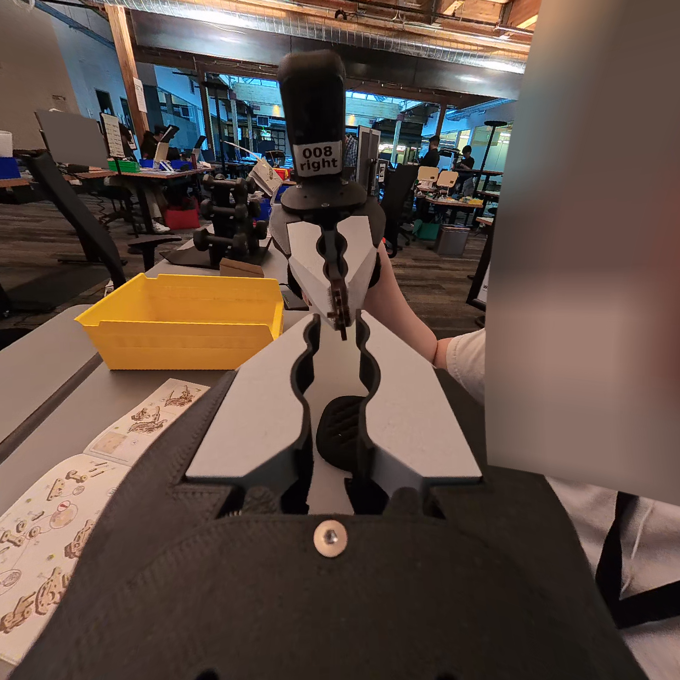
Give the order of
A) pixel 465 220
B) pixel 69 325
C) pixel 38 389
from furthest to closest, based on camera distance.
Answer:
pixel 465 220 > pixel 69 325 > pixel 38 389

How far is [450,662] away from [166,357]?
0.54m

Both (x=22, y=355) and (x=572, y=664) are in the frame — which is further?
(x=22, y=355)

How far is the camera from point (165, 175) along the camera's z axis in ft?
11.36

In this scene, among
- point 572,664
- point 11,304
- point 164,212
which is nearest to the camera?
point 572,664

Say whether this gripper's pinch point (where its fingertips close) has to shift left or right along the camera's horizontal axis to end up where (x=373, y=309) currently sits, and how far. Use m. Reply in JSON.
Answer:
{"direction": "right", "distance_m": 0.046}

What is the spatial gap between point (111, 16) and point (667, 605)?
7.32 metres

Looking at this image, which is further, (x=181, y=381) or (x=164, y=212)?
(x=164, y=212)

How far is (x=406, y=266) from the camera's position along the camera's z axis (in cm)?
362.8

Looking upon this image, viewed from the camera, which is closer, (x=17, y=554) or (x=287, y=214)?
(x=287, y=214)

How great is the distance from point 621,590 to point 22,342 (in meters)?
0.89

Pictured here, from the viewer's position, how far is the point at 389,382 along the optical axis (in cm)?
9.0

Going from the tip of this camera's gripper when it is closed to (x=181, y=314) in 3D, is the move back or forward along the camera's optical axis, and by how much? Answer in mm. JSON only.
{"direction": "forward", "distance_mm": 491}

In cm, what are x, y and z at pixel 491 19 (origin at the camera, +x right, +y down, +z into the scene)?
(236.4, -499.0, 444.4)

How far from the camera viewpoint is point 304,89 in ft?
0.62

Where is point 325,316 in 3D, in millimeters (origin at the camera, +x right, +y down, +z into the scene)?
(-9, -14, 173)

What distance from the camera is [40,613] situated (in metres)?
0.23

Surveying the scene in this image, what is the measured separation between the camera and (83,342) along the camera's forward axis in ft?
1.79

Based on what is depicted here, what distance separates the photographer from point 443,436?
72mm

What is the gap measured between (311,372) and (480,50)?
677.6 centimetres

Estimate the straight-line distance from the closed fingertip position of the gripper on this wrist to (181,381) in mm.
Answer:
425

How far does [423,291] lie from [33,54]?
6877 mm

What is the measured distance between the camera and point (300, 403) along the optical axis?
0.08 m

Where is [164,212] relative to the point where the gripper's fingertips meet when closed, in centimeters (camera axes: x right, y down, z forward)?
(-248.6, -179.1, 388.1)

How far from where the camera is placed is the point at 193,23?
450.1cm

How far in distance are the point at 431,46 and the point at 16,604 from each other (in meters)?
6.76

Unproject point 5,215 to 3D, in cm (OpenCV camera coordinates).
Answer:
(-467.5, -174.2, 399.1)
